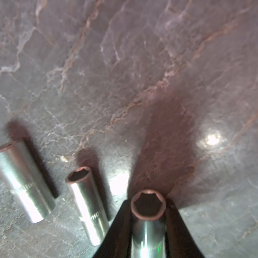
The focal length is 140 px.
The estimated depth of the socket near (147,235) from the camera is 76 millimeters.
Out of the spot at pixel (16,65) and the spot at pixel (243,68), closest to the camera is the spot at pixel (243,68).
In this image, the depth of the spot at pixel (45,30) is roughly 75 millimeters.
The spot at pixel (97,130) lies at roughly 87 millimeters from the camera.
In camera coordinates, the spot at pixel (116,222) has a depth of 76 millimeters.
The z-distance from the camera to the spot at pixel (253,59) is 58 millimeters.
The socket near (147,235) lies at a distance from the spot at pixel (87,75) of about 84 millimeters.
